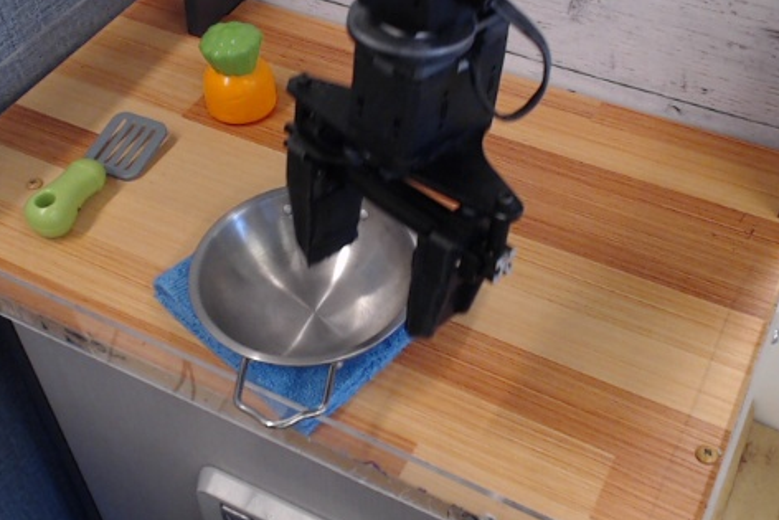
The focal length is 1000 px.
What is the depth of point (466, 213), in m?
0.325
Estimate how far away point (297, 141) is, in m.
0.357
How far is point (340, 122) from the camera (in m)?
0.342
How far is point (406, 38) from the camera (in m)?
0.298
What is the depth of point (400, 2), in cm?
29.5
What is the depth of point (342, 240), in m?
0.392
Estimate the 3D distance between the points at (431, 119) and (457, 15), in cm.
3.5
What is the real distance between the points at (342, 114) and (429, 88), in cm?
4.7
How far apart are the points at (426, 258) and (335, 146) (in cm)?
6.1
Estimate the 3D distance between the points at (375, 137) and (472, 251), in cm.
4.9
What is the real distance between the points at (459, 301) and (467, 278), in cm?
2.7
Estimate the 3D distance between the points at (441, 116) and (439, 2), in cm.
4.4
